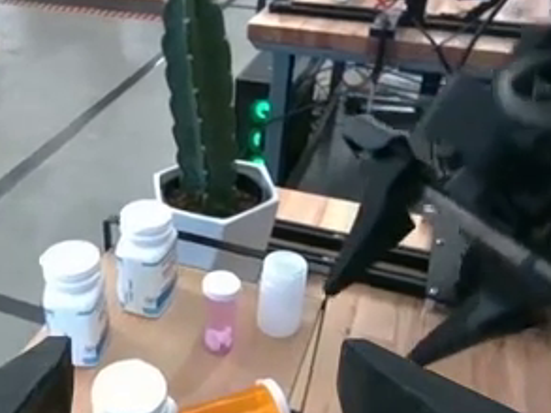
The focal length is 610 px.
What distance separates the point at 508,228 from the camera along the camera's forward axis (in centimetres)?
35.8

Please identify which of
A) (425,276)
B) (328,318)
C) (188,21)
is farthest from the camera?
(425,276)

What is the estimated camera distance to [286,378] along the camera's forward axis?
1.431ft

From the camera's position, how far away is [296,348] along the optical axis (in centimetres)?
46.3

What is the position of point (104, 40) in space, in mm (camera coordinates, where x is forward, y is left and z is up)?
(4201, 1192, 1157)

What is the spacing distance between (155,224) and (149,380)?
0.514 feet

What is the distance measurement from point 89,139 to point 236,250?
252.1cm

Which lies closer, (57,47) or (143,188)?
(143,188)

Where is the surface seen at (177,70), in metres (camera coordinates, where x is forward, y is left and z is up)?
(0.602, 0.097, 0.133)

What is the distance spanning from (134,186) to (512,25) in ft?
4.96

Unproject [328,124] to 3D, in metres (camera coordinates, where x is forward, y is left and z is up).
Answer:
(2.729, -0.210, 0.344)

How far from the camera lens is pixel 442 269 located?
2.551 feet

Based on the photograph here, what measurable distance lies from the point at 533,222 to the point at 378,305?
0.41 meters

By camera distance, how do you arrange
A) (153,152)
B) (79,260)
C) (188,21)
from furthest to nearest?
(153,152), (188,21), (79,260)

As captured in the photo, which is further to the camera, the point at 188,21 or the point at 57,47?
the point at 57,47

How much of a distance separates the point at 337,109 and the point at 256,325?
2344 millimetres

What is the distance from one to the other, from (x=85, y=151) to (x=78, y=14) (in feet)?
7.75

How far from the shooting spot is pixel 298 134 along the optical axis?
2.23 m

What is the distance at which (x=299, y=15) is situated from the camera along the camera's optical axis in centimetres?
187.7

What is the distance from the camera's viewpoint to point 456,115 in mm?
359

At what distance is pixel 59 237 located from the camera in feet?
7.28

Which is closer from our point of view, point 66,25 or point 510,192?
point 510,192

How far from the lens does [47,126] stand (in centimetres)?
302.2
